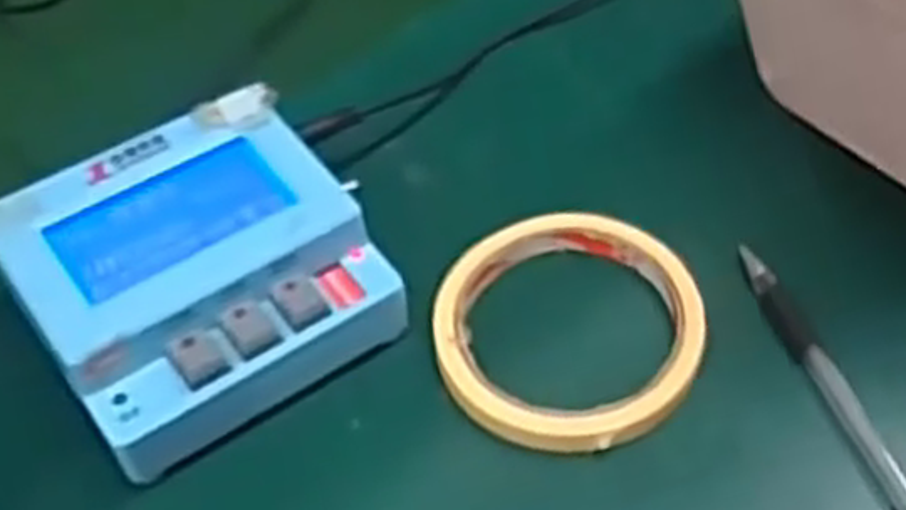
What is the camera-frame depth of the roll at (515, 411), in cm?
42.2
